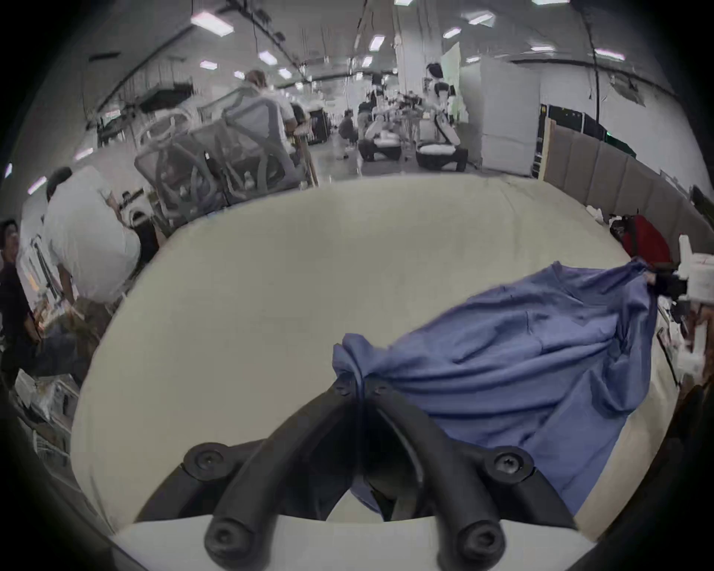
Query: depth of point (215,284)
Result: About 17 in from the camera.
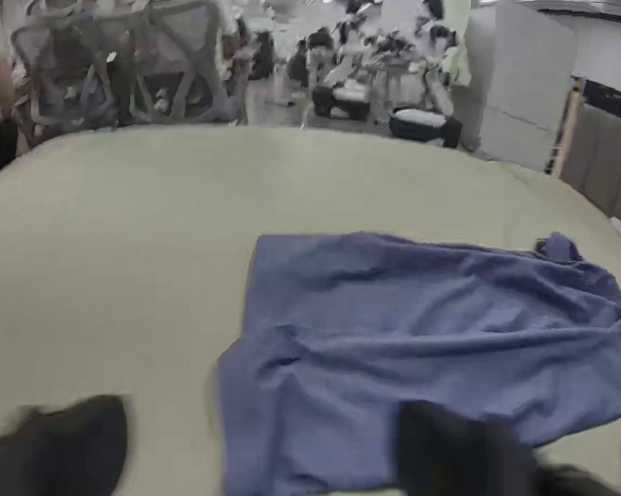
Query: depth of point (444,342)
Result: About 10 in from the camera.
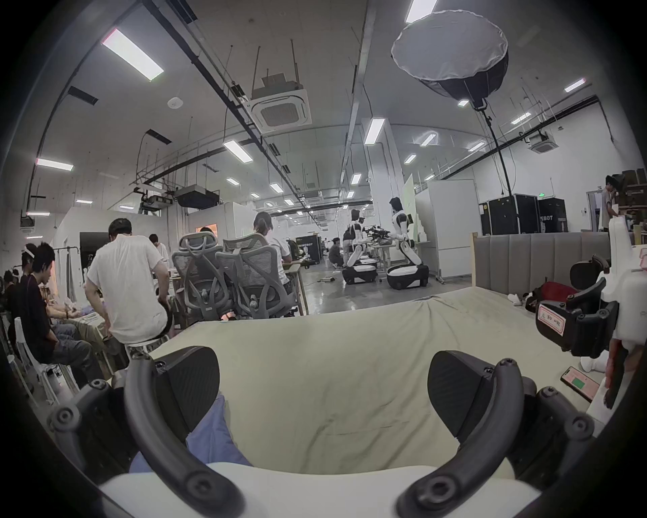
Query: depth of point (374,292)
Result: About 125 in from the camera.
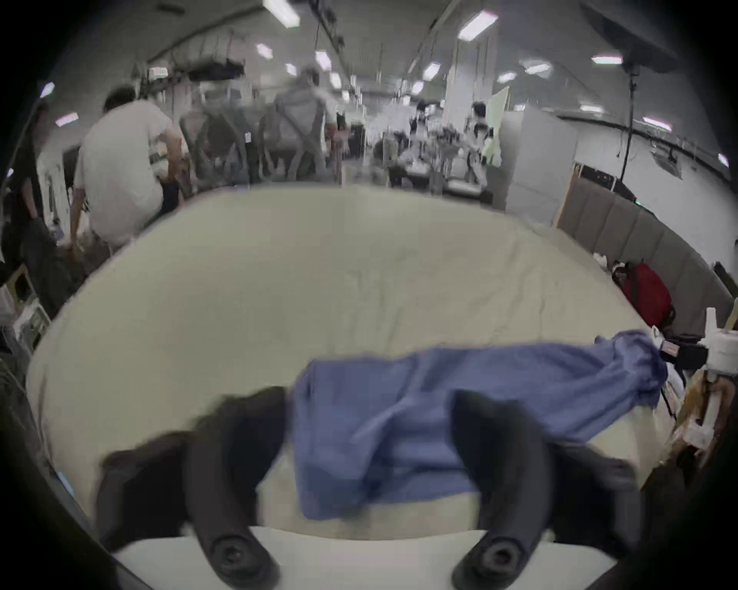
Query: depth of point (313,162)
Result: About 45 in from the camera.
